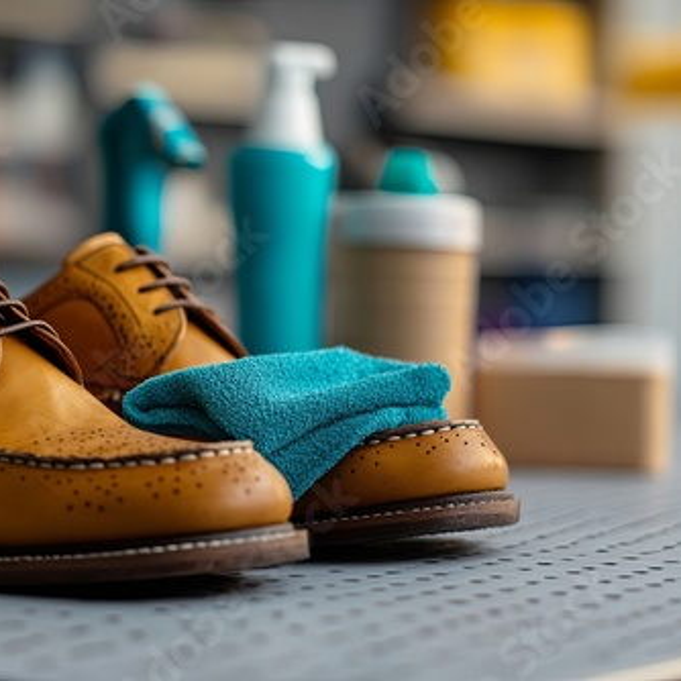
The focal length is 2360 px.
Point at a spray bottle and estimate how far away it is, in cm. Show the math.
Location: (286, 206)
Edges: (274, 349), (294, 43)
Size in pixels = sqrt((294 - 274)^2 + (349 - 43)^2) = 307 px
True size ≈ 18.6 cm
Distance from the camera = focal length * true size / size in pixels = 2360 * 18.6 / 307 = 143.0 cm
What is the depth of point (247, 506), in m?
1.009
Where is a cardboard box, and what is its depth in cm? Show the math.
Location: (578, 396)
Edges: (478, 386), (671, 404)
Size in pixels = sqrt((671 - 478)^2 + (404 - 386)^2) = 194 px
True size ≈ 12.3 cm
Distance from the camera = focal length * true size / size in pixels = 2360 * 12.3 / 194 = 149.6 cm
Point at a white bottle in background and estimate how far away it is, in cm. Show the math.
Location: (410, 272)
Edges: (392, 149), (451, 416)
Size in pixels = sqrt((451 - 392)^2 + (416 - 149)^2) = 273 px
True size ≈ 16.4 cm
Distance from the camera = focal length * true size / size in pixels = 2360 * 16.4 / 273 = 141.8 cm
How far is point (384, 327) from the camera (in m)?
1.413
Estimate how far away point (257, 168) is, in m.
1.427
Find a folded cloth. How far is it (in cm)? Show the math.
Location: (290, 404)
Edges: (123, 412), (441, 400)
Size in pixels = sqrt((441 - 123)^2 + (412 - 400)^2) = 318 px
True size ≈ 14.9 cm
Distance from the camera = focal length * true size / size in pixels = 2360 * 14.9 / 318 = 110.6 cm
